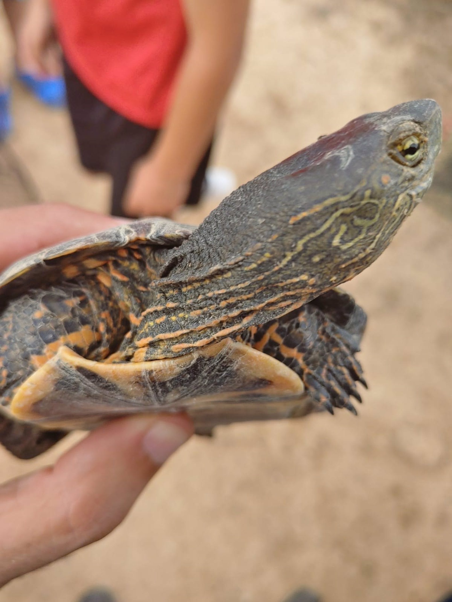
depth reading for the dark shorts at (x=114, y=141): 0.908 m
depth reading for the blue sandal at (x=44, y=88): 1.293 m
